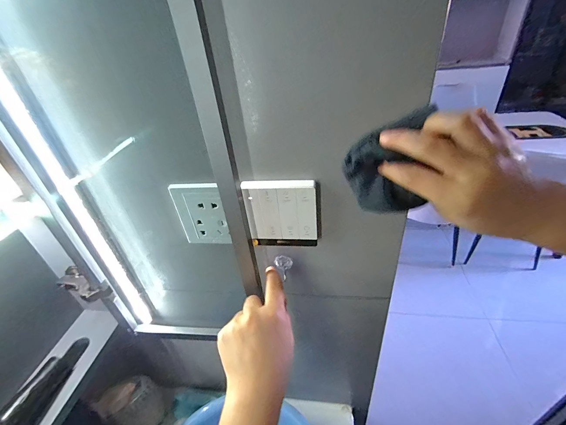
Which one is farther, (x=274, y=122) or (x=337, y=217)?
(x=337, y=217)

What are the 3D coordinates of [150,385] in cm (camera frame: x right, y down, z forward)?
(-28.7, 37.6, 61.3)

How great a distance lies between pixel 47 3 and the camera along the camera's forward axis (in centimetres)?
38.0

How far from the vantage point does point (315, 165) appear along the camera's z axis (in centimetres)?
31.1

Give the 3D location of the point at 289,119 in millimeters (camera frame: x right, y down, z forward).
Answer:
(7, -99, 299)

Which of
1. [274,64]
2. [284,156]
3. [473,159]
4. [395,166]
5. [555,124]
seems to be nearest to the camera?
[473,159]

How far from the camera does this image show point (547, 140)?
1.767m

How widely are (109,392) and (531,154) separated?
6.162 feet

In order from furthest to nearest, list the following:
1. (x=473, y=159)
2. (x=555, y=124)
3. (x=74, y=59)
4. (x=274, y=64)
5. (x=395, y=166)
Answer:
(x=555, y=124)
(x=74, y=59)
(x=274, y=64)
(x=395, y=166)
(x=473, y=159)

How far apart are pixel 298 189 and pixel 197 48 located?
0.513 ft

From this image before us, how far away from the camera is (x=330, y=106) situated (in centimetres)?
28.7

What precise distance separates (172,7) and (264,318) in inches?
11.40

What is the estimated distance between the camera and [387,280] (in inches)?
15.35

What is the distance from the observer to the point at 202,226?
363 mm

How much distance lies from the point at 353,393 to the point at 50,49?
2.713 ft

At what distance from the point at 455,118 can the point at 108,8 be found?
512 millimetres

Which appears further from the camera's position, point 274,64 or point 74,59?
point 74,59

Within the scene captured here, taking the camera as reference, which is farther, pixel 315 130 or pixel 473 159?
pixel 315 130

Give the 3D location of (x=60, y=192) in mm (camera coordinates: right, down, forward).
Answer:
(-270, -24, 342)

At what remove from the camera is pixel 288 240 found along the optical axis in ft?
1.148

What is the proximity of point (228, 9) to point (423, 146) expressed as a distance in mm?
207

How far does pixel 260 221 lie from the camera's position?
0.337m

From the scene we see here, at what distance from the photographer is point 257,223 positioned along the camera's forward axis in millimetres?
338
